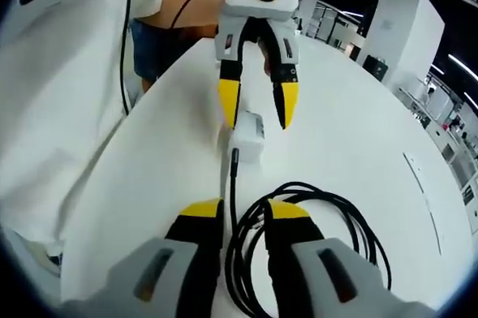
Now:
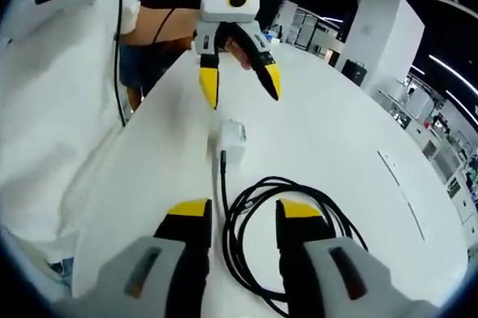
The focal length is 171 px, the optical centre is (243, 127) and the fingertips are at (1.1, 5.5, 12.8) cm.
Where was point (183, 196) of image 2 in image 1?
[195, 196]
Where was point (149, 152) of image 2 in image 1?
[155, 146]
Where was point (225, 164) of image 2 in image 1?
[236, 165]
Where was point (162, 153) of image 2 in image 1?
[169, 148]
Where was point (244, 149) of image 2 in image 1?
[262, 147]
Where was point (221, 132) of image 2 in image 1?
[236, 125]
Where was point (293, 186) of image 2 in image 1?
[316, 194]
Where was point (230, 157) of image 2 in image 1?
[243, 156]
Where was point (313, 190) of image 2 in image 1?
[338, 198]
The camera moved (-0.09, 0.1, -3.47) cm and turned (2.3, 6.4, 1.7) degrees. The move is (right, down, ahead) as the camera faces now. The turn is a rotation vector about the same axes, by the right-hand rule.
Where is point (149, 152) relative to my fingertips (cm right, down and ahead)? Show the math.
Same point in image 1: (155, 146)
Lens distortion: too large to triangulate
Depth by eye ≈ 20.0 cm
Right of the camera ≈ -12.3 cm
Down from the camera ≈ 3.2 cm
From the fingertips = (right, down, depth) − fingertips = (-12.3, 3.2, 20.0) − (1.1, 5.5, 12.8) = (-13.4, -2.3, 7.2) cm
If I closed now, would that point be between the fingertips? no
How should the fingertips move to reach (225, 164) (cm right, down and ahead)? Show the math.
Same point in image 1: (236, 165)
Lens distortion: small
With the camera's turn undone = (236, 165) rotated by (-2.3, -6.4, -1.7) degrees = (218, 173)
Shift in y = 173 − 164 = 9 px, too small to triangulate
Depth by eye ≈ 20.0 cm
Right of the camera = (x − centre x) × depth / focal length = (225 − 243) × 20.0 / 171 = -2.1 cm
Down from the camera = (y − centre y) × depth / focal length = (164 − 127) × 20.0 / 171 = 4.3 cm
From the fingertips = (right, down, depth) − fingertips = (-2.1, 4.3, 20.0) − (1.1, 5.5, 12.8) = (-3.2, -1.2, 7.2) cm
If I closed now, would that point be between the fingertips? no
